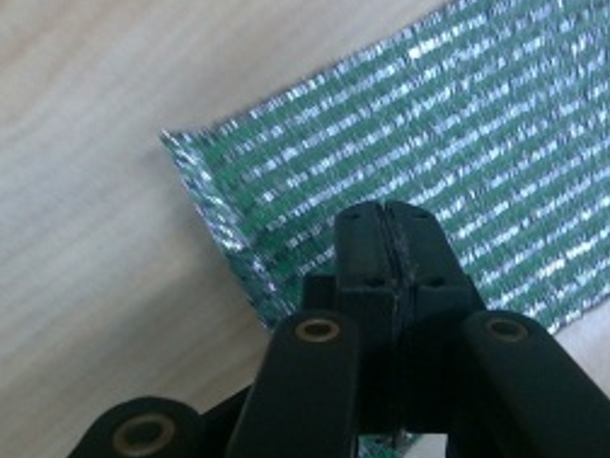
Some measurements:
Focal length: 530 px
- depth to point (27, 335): 5.1 in
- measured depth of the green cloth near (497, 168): 5.5 in
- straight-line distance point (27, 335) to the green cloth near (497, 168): 5.0 in
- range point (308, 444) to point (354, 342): 0.8 in
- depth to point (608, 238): 5.4 in
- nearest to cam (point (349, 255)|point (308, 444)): point (308, 444)
